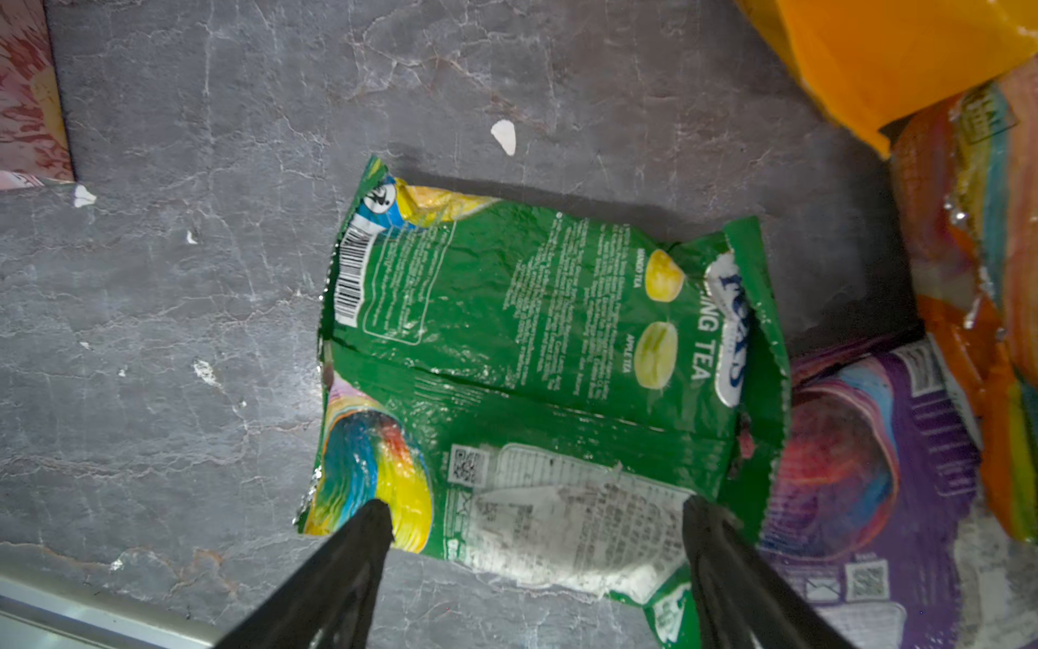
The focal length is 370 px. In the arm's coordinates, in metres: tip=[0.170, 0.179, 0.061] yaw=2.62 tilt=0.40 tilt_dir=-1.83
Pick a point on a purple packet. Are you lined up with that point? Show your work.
Purple packet: pixel (871, 449)
Where the gripper would land: (528, 519)
Offset right in the image ≈ 0.097 m
Offset up in the image ≈ 0.011 m
Image right, in the arm's axes = (cos(yaw), sin(yaw)) = (cos(2.62), sin(2.62)) = (-0.867, 0.498)
Image up, in the arm's axes = (-sin(yaw), cos(yaw)) = (-0.498, -0.867)
Move = offset right * image right + offset up * image up = 0.097 * (-0.867, 0.498) + 0.011 * (-0.498, -0.867) = (-0.090, 0.039) m
Target = tip + move = (0.170, 0.179) + (-0.090, 0.039) = (0.080, 0.218) m
Length of the move = sqrt((-0.090)^2 + 0.039^2) = 0.098 m
Lined up (within 0.02 m)? 0.098 >= 0.02, so no
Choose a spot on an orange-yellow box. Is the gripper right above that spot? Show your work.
Orange-yellow box: pixel (899, 45)
Where the gripper would land: (528, 519)
Offset right in the image ≈ 0.081 m
Offset up in the image ≈ 0.104 m
Image right, in the arm's axes = (cos(yaw), sin(yaw)) = (cos(2.62), sin(2.62)) = (-0.867, 0.498)
Image up, in the arm's axes = (-sin(yaw), cos(yaw)) = (-0.498, -0.867)
Move = offset right * image right + offset up * image up = 0.081 * (-0.867, 0.498) + 0.104 * (-0.498, -0.867) = (-0.122, -0.050) m
Target = tip + move = (0.170, 0.179) + (-0.122, -0.050) = (0.048, 0.129) m
Length of the move = sqrt((-0.122)^2 + (-0.050)^2) = 0.132 m
Lined up (within 0.02 m)? 0.132 >= 0.02, so no
